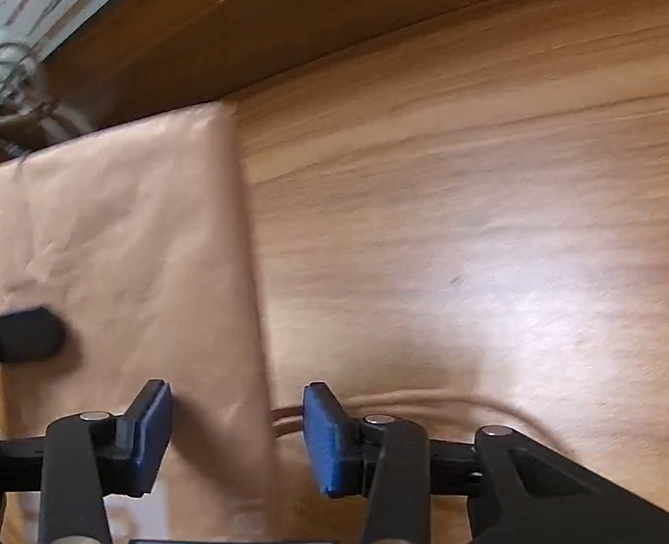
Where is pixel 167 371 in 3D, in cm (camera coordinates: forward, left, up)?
(15.1, 4.8, -2.9)

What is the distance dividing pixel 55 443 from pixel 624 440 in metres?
0.162

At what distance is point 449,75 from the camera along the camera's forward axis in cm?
27.4

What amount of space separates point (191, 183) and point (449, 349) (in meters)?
0.122

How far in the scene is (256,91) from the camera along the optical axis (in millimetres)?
403

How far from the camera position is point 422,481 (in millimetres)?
77

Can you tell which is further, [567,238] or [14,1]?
[14,1]

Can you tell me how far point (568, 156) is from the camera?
0.210 metres

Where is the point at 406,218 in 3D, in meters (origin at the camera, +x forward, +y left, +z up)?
(0.253, -0.034, 0.025)

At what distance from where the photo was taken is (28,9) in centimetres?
38.0

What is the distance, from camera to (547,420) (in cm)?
17.3

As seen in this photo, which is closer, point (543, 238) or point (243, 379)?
point (243, 379)

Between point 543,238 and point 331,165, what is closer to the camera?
point 543,238

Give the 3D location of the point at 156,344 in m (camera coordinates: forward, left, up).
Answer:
(0.155, 0.053, -0.022)

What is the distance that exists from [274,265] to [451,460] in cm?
22.1

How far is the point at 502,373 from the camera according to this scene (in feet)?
0.629

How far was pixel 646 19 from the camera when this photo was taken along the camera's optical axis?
20.4cm

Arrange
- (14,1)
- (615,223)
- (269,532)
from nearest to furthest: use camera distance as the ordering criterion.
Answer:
(269,532), (615,223), (14,1)

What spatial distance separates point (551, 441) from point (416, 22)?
0.262 m

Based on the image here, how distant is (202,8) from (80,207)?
26.7 centimetres

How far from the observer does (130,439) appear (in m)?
0.093

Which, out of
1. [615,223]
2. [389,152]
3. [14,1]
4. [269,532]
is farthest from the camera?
[14,1]

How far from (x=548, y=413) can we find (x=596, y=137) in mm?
112
